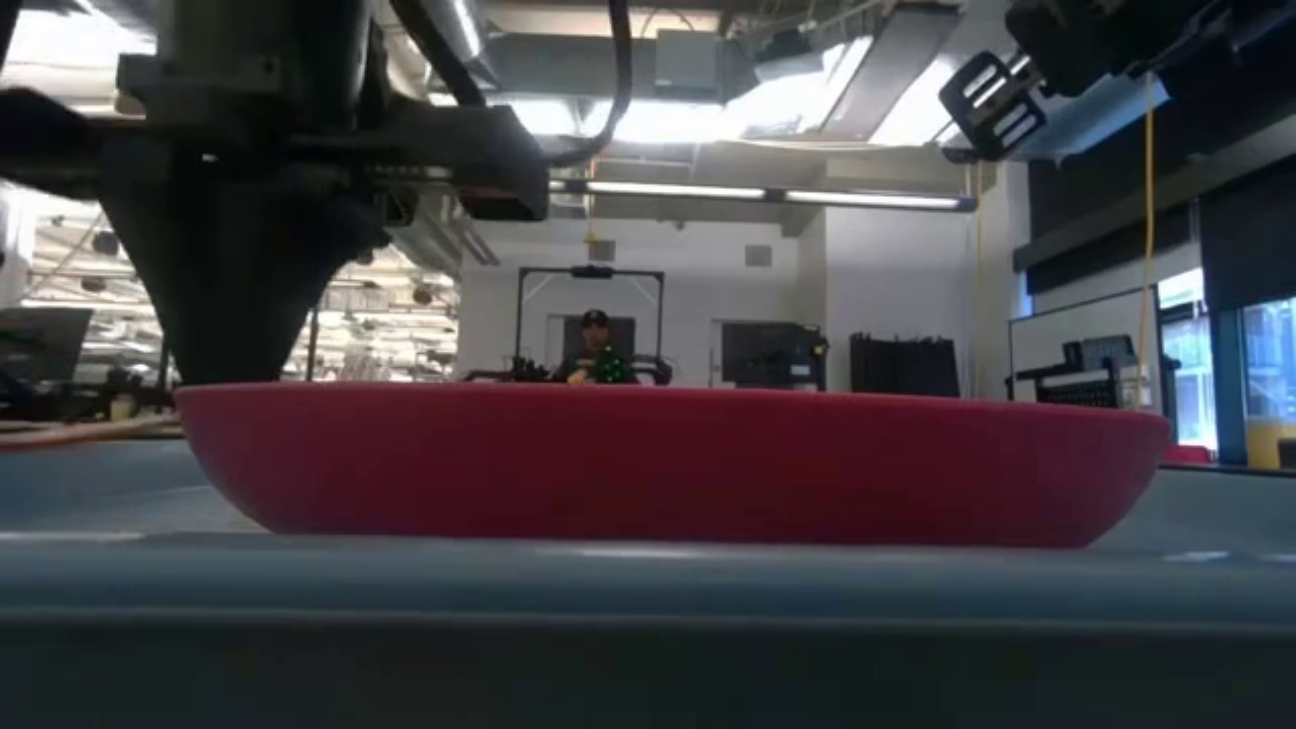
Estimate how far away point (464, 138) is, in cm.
17.8
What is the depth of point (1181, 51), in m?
0.378
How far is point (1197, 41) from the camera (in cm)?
37.6
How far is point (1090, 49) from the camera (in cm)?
30.7
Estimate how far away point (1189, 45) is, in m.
0.373
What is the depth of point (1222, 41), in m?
0.387
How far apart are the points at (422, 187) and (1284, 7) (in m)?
0.493
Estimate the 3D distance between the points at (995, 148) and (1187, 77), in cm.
13.6
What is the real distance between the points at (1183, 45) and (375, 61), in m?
0.421
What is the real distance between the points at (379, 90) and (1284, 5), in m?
0.494
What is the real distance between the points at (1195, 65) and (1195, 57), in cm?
0.5
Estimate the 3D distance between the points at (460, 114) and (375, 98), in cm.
7.7
